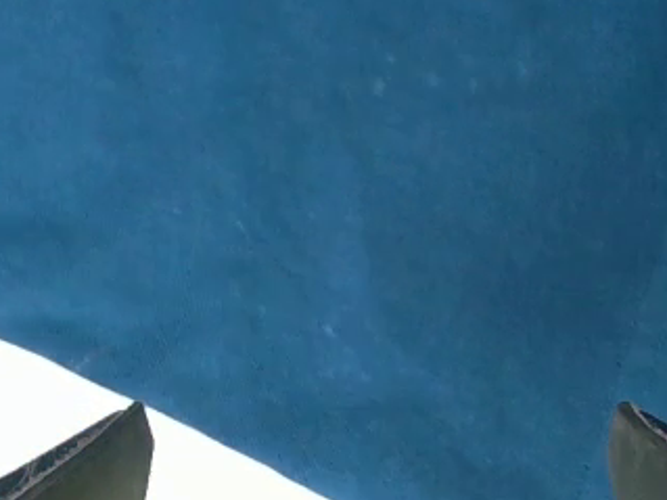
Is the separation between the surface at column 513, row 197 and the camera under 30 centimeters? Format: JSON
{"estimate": true}

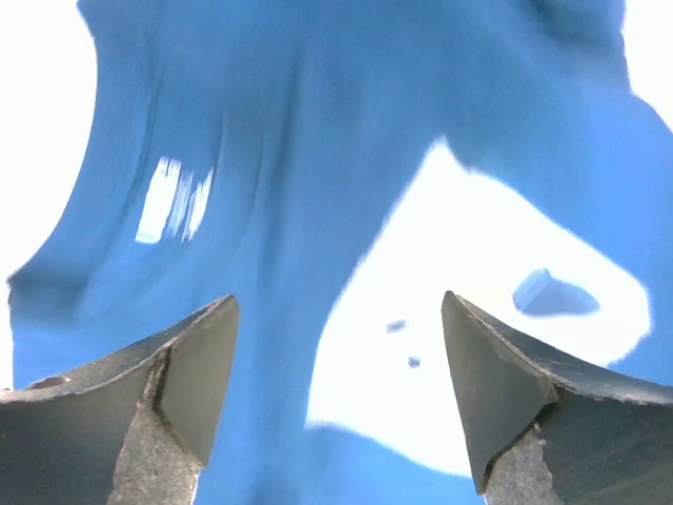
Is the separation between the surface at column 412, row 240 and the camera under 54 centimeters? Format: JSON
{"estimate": true}

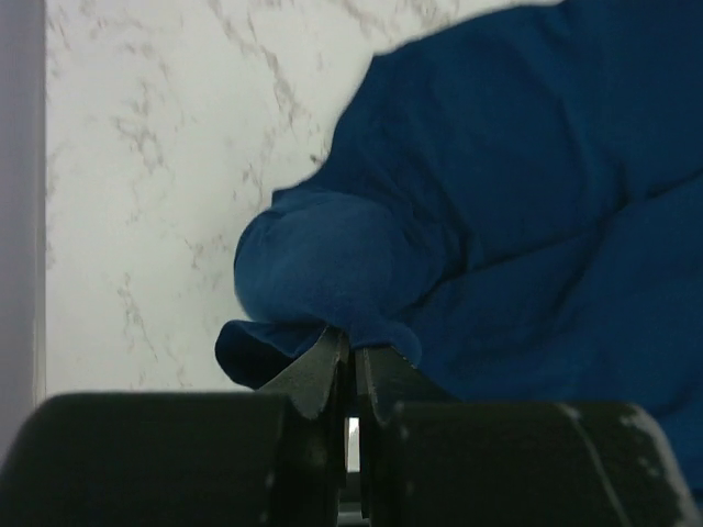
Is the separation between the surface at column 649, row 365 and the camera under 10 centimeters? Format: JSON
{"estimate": false}

